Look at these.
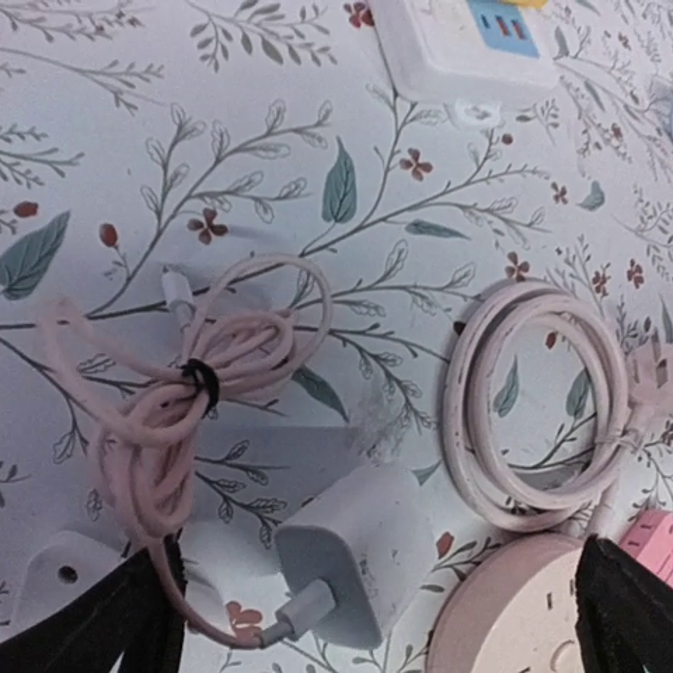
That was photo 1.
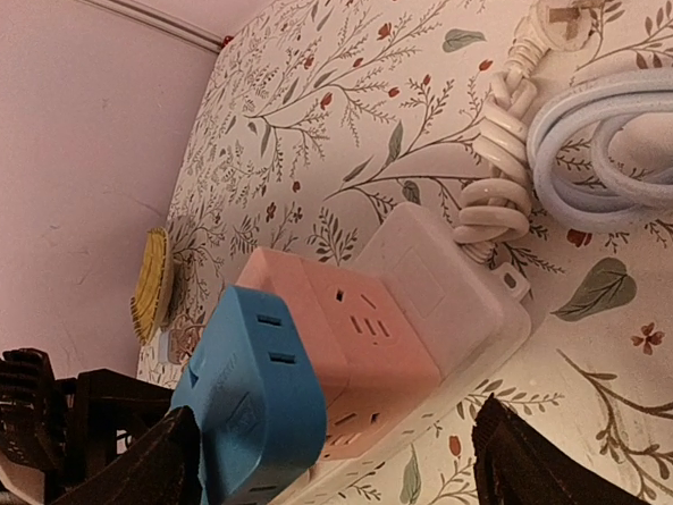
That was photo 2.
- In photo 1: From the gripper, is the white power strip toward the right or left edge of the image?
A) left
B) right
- B)
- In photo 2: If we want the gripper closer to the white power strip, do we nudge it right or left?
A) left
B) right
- B)
